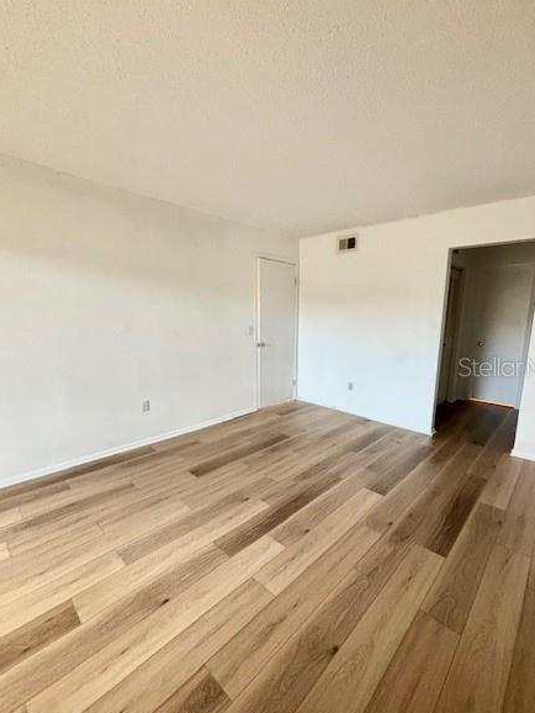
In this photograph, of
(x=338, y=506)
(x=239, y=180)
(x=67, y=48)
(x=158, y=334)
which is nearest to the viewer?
(x=67, y=48)

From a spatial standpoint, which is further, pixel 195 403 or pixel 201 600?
pixel 195 403

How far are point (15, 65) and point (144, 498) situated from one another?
2.52m

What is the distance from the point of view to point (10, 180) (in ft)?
7.95

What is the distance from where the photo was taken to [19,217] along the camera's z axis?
248 cm

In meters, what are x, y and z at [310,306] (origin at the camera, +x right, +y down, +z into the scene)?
(0.63, -0.72, 4.68)

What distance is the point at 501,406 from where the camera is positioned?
4.64 m

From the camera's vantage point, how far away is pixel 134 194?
304 cm

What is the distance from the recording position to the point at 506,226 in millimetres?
2951

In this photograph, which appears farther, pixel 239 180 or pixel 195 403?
pixel 195 403

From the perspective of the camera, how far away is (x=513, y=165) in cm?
228

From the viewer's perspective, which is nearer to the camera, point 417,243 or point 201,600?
point 201,600

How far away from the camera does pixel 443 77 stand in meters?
1.47

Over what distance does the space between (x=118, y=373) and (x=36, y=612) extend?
193cm

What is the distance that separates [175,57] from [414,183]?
204cm

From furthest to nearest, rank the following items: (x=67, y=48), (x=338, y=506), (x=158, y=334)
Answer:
(x=158, y=334) → (x=338, y=506) → (x=67, y=48)

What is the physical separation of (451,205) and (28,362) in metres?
4.03

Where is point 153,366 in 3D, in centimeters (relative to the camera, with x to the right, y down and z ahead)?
(-116, 11, 332)

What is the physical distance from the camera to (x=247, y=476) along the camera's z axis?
267 cm

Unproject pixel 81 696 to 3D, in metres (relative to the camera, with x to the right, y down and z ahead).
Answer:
(-0.66, 1.22, 1.14)

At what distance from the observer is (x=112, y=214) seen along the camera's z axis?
115 inches

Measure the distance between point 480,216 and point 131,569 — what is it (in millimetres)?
4004

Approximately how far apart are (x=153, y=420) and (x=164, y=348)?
759 mm
